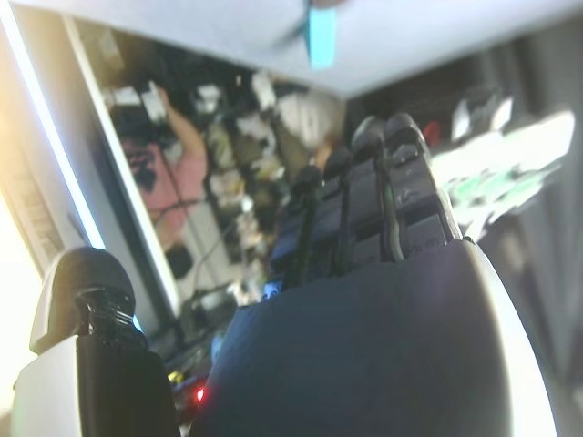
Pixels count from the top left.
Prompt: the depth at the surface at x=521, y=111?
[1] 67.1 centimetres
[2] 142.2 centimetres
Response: 1

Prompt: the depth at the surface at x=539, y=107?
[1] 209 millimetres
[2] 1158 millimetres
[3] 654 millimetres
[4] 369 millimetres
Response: 3

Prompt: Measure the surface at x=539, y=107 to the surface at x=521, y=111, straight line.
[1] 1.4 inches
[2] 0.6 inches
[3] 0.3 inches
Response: 1

